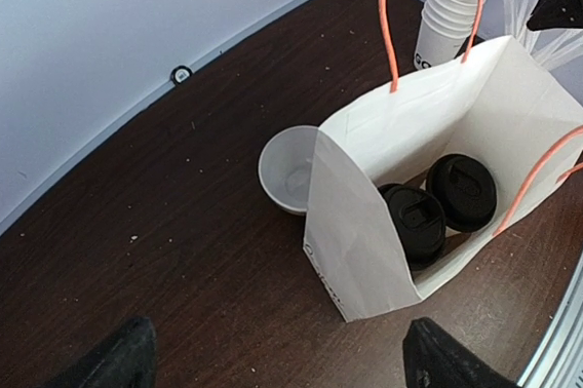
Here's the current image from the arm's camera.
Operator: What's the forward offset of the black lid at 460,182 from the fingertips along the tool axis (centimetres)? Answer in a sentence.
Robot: In the pointing direction, the distance still to close between the jaws and the black lid at 460,182 is 22.4 cm.
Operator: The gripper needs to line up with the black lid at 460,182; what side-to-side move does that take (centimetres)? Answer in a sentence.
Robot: The off-center distance of the black lid at 460,182 from the gripper centerline is 18.6 cm right.
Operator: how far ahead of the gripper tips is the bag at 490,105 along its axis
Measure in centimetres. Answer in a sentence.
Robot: Along the tool axis, the bag at 490,105 sits beyond the tool tip by 22.6 cm.
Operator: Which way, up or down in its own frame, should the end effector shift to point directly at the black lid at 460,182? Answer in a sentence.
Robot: In the gripper's own frame, the vertical direction toward the black lid at 460,182 is down.
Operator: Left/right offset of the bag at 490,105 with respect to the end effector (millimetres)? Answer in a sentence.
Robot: I need to move sideways to line up with the bag at 490,105, and the move is 204 mm right.
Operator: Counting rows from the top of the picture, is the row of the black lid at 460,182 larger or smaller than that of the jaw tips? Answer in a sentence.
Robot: The row number is smaller for the black lid at 460,182.
